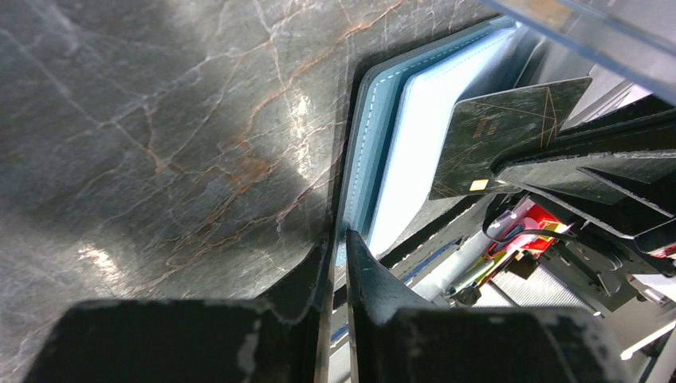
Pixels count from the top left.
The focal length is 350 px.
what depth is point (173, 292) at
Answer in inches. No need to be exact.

around 4 in

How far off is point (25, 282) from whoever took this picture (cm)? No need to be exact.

around 7 cm

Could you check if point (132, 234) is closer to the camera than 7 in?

yes

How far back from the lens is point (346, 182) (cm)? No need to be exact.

around 12 cm

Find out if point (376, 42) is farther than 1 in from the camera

yes

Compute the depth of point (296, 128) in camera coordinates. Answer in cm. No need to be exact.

around 9 cm

